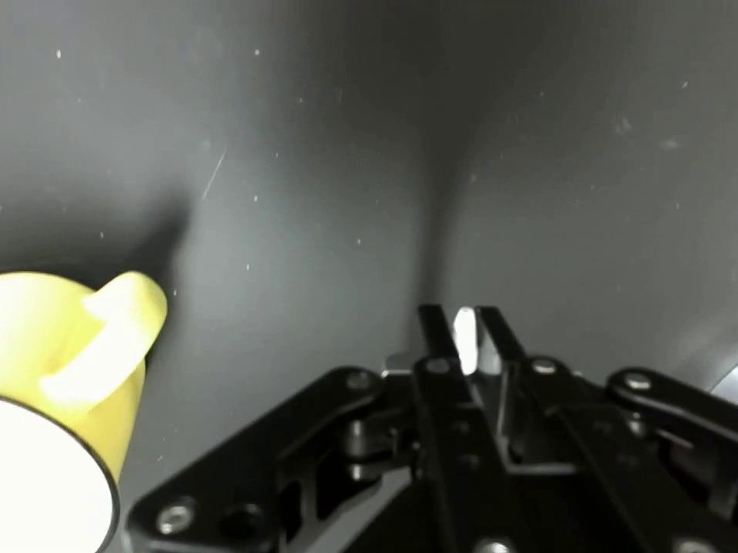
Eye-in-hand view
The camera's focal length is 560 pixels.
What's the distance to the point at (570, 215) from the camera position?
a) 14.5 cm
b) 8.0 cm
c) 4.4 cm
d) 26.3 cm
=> d) 26.3 cm
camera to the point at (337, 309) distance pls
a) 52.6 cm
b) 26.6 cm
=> b) 26.6 cm
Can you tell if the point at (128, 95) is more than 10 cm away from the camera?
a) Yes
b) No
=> a) Yes
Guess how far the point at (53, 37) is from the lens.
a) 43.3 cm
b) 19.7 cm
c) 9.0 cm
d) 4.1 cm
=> b) 19.7 cm
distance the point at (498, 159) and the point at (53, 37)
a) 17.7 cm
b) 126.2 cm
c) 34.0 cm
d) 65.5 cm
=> a) 17.7 cm
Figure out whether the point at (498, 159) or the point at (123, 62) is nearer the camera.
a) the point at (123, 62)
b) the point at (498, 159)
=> a) the point at (123, 62)
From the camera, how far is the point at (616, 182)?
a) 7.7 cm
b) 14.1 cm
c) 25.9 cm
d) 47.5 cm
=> c) 25.9 cm
